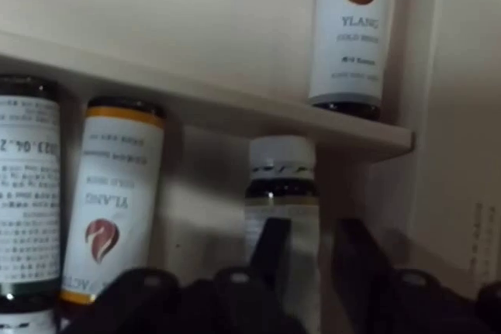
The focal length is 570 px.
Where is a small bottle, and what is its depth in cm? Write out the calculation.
Location: (125, 121)
Endpoints: (73, 206), (153, 217)
Apparent span = √((153 - 73)² + (217 - 206)²) = 81 px
True span ≈ 2.3 cm
Depth = focal length × true span / apparent span = 570 × 2.3 / 81 = 16.2 cm
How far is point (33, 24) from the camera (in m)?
0.178
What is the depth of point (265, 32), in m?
0.199
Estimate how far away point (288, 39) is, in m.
0.201
